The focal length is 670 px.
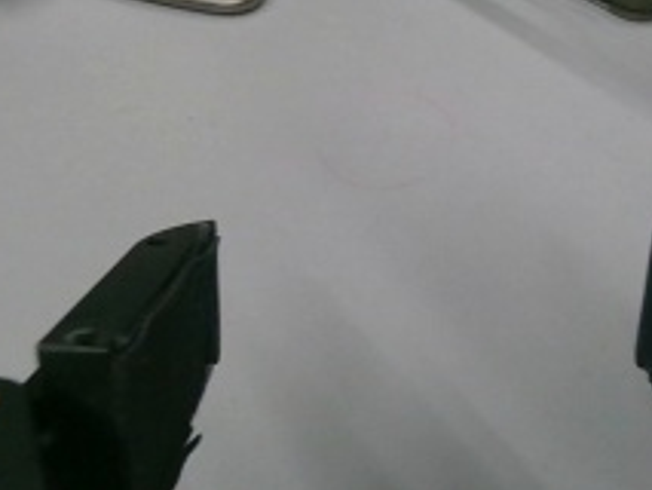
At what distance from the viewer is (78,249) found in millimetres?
178

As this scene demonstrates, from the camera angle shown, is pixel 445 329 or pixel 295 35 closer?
pixel 445 329

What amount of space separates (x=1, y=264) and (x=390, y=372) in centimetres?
10.6

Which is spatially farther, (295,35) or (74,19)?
(74,19)

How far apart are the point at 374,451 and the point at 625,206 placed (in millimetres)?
87

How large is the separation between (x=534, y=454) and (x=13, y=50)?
0.213m

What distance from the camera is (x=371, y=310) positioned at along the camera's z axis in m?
0.155

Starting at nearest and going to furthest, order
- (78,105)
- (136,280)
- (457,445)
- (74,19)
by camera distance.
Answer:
(136,280), (457,445), (78,105), (74,19)

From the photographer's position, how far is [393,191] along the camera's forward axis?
0.575ft

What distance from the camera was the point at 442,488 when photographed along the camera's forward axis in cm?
13.0

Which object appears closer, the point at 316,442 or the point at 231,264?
the point at 316,442

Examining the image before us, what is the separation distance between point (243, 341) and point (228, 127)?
7.2 cm

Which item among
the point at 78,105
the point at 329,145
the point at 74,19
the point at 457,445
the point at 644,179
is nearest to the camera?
the point at 457,445

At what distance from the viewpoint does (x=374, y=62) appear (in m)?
0.208

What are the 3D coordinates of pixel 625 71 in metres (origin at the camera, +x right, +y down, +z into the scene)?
(0.090, -0.052, 0.191)

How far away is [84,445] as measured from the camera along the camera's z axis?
0.069 m

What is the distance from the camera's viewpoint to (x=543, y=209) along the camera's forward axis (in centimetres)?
16.5

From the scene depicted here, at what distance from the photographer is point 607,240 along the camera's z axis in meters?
0.158

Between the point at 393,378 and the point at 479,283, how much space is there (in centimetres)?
3.1

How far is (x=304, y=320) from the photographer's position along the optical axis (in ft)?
0.513

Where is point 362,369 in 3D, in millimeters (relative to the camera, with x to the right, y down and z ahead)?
(8, 27, 147)

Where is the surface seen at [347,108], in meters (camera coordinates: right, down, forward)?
(0.007, -0.041, 0.197)

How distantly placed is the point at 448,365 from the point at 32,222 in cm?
11.9
